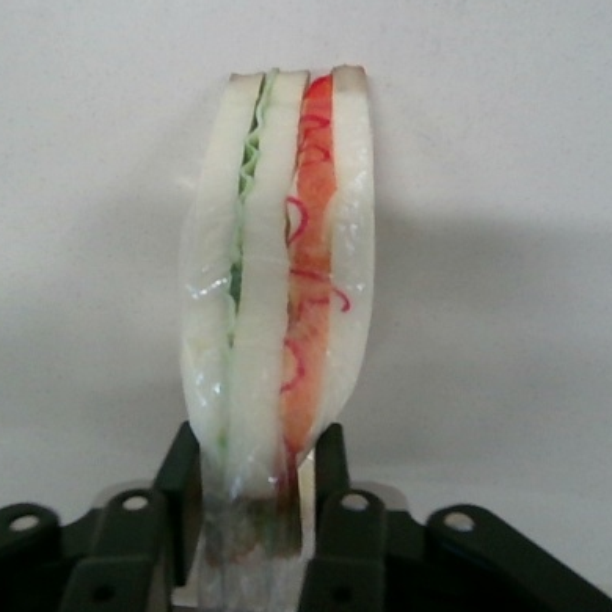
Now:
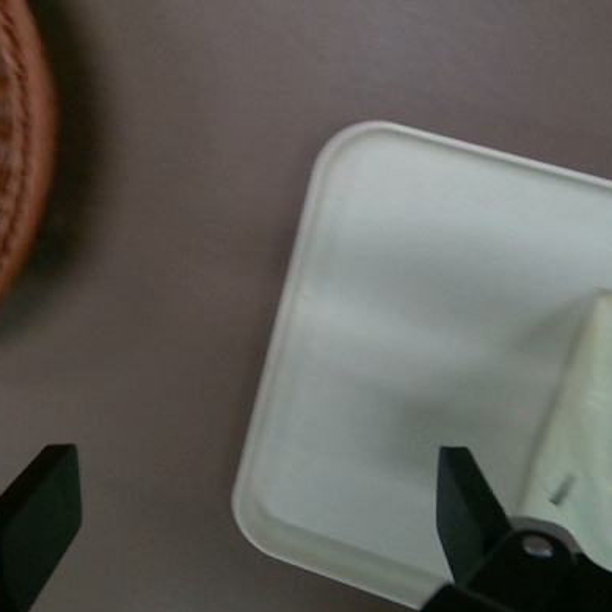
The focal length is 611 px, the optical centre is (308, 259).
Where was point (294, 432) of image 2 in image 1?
out of view
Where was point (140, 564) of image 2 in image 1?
out of view
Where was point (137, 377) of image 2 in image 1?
out of view
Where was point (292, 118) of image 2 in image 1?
out of view
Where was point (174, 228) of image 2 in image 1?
out of view
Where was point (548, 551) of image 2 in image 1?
on the gripper
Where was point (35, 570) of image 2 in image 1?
on the gripper
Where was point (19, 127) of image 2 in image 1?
out of view
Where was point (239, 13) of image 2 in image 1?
out of view
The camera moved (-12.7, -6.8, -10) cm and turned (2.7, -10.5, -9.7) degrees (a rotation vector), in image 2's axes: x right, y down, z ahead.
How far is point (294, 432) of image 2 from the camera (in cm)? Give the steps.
In image 1: out of view, so can't triangulate
Depth by eye ≈ 36.0 cm
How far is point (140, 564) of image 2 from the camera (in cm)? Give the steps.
In image 1: out of view, so can't triangulate
Depth by eye ≈ 40.5 cm
